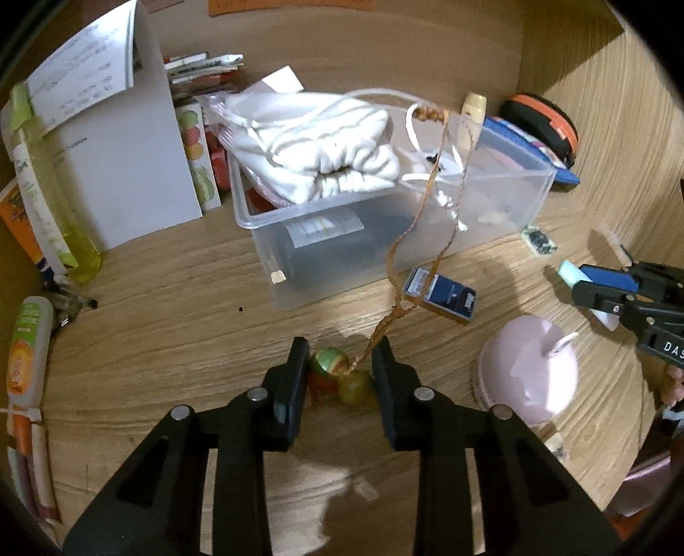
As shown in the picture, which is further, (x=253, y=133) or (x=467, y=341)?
(x=467, y=341)

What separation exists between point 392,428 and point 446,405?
1.8cm

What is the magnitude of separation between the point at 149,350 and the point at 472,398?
0.660 ft

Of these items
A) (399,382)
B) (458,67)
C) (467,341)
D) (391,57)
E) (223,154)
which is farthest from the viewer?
(458,67)

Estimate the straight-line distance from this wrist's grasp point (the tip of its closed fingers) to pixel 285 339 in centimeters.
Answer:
3.7

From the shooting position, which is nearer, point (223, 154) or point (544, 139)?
point (223, 154)

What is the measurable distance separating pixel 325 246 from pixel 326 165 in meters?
0.042

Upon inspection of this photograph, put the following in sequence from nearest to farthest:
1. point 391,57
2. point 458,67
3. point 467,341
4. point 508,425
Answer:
point 508,425
point 467,341
point 391,57
point 458,67

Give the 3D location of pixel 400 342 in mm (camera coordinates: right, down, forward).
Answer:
(34, 39, 148)

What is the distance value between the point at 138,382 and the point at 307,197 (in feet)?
0.497

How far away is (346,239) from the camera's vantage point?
13.2 centimetres

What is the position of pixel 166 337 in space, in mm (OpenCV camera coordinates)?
(-116, 40, 143)

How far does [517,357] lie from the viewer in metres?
0.099

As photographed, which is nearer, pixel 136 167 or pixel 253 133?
pixel 253 133

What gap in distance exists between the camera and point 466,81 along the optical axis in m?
0.317

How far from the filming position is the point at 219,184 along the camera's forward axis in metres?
0.232

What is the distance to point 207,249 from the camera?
0.654 feet

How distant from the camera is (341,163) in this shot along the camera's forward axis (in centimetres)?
10.2

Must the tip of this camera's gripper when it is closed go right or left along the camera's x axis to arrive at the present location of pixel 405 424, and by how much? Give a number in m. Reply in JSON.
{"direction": "right", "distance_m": 0.019}

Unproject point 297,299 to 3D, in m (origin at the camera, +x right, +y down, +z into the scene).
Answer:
(-0.027, 0.014, 0.157)

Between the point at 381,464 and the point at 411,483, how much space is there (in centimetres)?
1.9

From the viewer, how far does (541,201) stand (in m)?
0.193

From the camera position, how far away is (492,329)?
15.2 cm

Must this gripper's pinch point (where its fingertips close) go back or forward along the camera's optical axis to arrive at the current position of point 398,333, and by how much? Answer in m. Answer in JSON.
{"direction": "forward", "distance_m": 0.022}

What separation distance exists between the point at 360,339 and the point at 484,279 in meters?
0.110

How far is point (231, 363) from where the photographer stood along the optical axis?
13.6cm

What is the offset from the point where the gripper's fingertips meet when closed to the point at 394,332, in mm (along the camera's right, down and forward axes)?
(32, -1, 22)
